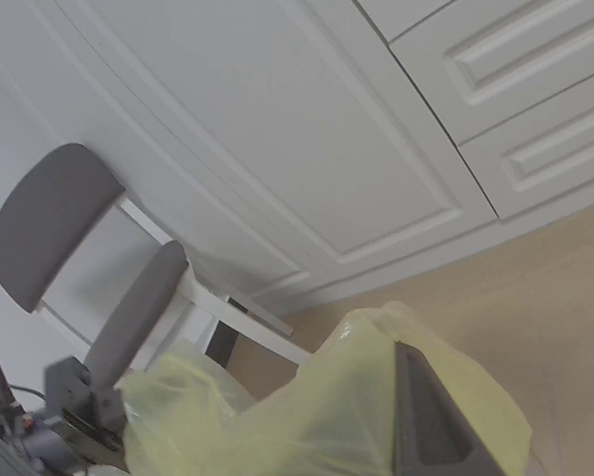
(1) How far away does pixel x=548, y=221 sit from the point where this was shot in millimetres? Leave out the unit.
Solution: 432
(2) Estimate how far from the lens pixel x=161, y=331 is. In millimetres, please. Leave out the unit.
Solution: 409
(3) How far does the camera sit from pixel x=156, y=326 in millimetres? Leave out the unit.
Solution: 404
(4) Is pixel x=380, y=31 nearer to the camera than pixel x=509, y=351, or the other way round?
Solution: pixel x=380, y=31
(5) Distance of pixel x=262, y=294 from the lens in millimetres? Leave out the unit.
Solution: 897
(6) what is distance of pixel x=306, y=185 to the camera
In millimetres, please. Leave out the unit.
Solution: 538
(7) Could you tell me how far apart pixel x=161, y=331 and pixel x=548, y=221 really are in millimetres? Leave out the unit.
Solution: 675
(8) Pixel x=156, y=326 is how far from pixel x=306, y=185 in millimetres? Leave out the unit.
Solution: 328
